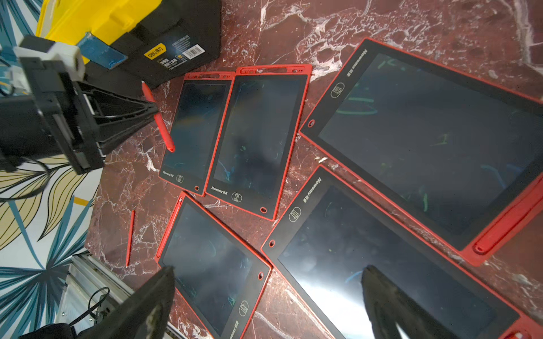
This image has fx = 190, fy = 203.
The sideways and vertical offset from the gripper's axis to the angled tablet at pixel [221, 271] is 3 in to the left and 7 in down.
